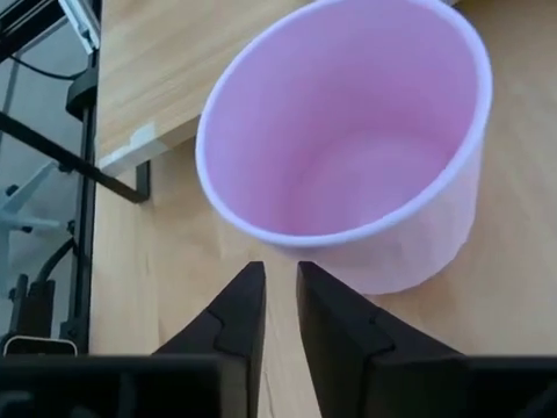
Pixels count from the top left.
**Find the distance between point (94,237) and the camera.**
26.4 cm

**What depth would a depth sensor at the camera report for point (405,156)?**
16.0 cm

**What's the depth to point (474,286)?**
15.9 cm

**How far is point (385,124) from point (16,31)?**
50.1 cm

